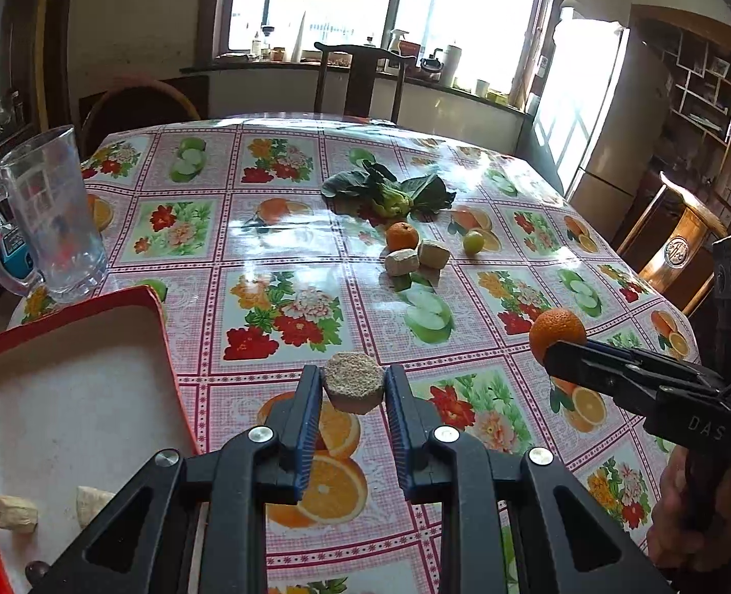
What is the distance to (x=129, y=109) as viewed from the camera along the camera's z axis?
1.048m

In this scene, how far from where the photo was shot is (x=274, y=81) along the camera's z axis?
47.24 inches

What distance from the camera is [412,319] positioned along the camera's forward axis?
271mm

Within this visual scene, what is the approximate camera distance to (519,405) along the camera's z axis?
22.5 cm

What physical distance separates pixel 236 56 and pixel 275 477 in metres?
1.668

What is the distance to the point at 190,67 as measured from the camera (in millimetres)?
1045

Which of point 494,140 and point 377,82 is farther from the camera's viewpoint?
point 494,140

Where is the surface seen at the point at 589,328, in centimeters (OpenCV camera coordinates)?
(27.3, 3.9, 31.1)

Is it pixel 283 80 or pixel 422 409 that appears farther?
pixel 283 80

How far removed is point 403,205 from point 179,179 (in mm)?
283

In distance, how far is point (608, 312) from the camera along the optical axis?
0.328 m

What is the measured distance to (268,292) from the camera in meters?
0.260

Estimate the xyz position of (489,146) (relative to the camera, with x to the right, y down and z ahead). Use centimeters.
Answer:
(74.4, -88.4, 161.8)

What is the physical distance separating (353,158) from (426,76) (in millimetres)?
1354

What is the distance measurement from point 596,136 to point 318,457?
1634 millimetres

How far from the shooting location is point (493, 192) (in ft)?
1.528

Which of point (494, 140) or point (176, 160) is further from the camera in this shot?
point (494, 140)

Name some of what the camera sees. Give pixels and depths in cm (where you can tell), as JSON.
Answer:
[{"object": "clear glass mug", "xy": [53, 212]}, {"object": "leafy green vegetable", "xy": [388, 193], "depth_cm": 35.8}, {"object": "worktop", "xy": [276, 264], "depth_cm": 28.6}, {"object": "round tan chunk", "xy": [353, 381], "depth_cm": 11.3}, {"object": "small green fruit", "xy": [474, 242], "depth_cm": 35.2}]
